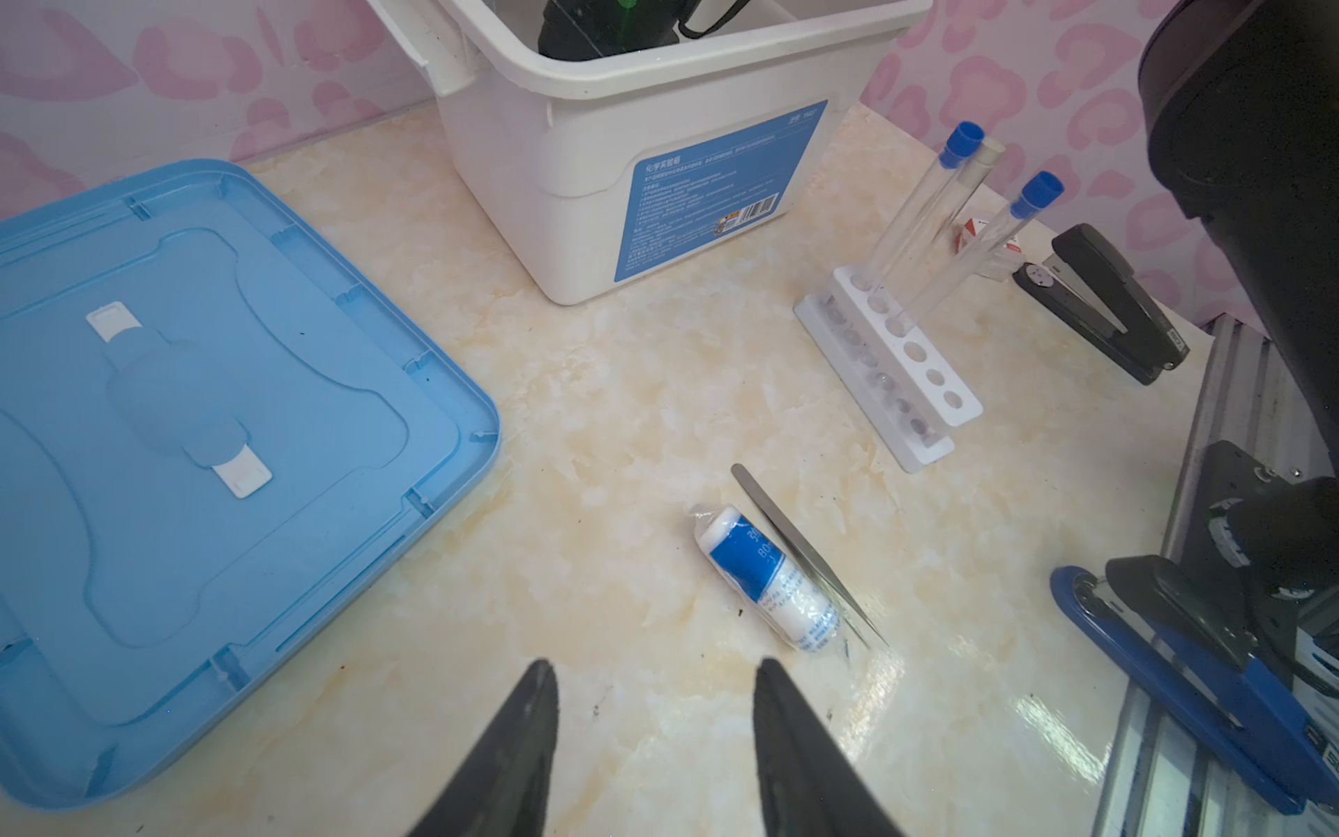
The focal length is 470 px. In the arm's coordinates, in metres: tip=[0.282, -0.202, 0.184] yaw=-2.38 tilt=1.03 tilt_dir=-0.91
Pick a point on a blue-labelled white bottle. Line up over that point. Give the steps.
Blue-labelled white bottle: at (746, 556)
Going straight down, the gripper lands at: (592, 712)
Offset right in the image ≈ 0.081 m
Offset up in the image ≈ 0.071 m
Image right, in the arm's axes = (cos(yaw), sin(yaw)) = (cos(-2.38), sin(-2.38)) = (-0.724, -0.690)
Image up, in the arm's axes = (-sin(yaw), cos(yaw)) = (0.690, -0.724)
Move = offset right · image right + offset up · image up = 0.081 · (-0.724, -0.690) + 0.071 · (0.690, -0.724) = (-0.010, -0.107) m
Target = tip + move = (0.282, -0.202) + (-0.010, -0.107) = (0.272, -0.309) m
Length of the move = √((-0.010)² + (-0.107)²) = 0.107 m
Lined up before moving (within 0.02 m)? 0.107 ≥ 0.02, so no
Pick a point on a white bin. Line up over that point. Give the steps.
White bin: at (621, 161)
Going straight down, the gripper lands at: (592, 712)
Offset right in the image ≈ -0.005 m (as if seen from straight overhead; perspective puts the point's pixel right of the landing spot)
Offset up in the image ≈ 0.252 m
Image right, in the arm's axes = (cos(yaw), sin(yaw)) = (cos(-2.38), sin(-2.38)) = (-0.724, -0.690)
Image up, in the arm's axes = (-sin(yaw), cos(yaw)) = (0.690, -0.724)
Move = offset right · image right + offset up · image up = -0.005 · (-0.724, -0.690) + 0.252 · (0.690, -0.724) = (0.177, -0.179) m
Target = tip + move = (0.282, -0.202) + (0.177, -0.179) = (0.459, -0.381) m
Length of the move = √(0.177² + (-0.179)²) = 0.252 m
Lined up before moving (within 0.02 m)? 0.252 ≥ 0.02, so no
